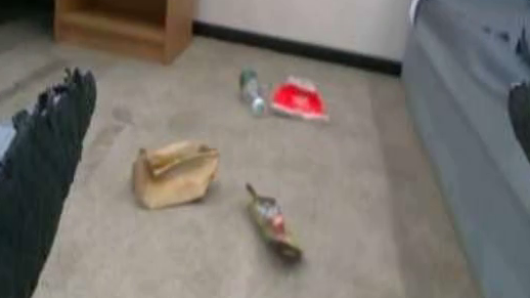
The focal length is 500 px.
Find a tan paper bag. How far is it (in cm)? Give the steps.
Position in the image: (177, 172)
Endpoints: (132, 183), (218, 165)
Size in pixels = √((218 − 132)² + (183 − 165)²) = 88 px
Actual size ≈ 16.9 cm
Depth = focal length × actual size ÷ size in pixels = 500 × 16.9 ÷ 88 = 96.0 cm
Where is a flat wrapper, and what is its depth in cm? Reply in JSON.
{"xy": [272, 221], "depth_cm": 92.7}
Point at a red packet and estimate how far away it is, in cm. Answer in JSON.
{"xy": [299, 98], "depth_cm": 143.0}
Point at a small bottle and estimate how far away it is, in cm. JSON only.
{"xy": [251, 91], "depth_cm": 142.5}
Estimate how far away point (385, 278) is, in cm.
85.5
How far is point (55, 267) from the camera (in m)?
0.747
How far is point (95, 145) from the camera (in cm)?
108.6
